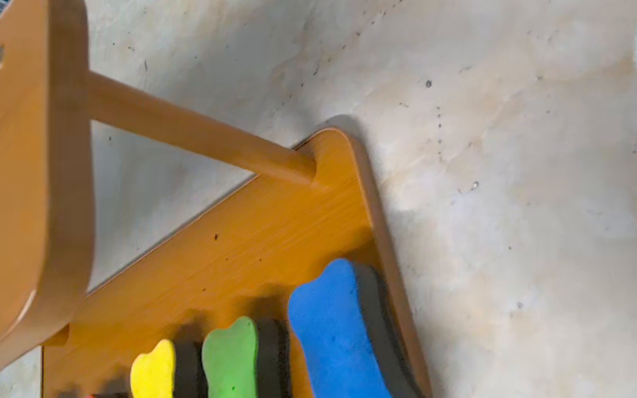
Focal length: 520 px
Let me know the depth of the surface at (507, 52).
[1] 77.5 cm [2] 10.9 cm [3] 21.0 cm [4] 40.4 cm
3
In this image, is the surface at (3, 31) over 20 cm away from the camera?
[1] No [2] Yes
1
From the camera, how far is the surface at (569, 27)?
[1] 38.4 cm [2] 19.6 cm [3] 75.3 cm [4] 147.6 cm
2
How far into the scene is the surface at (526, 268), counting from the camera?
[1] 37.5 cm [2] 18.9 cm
2
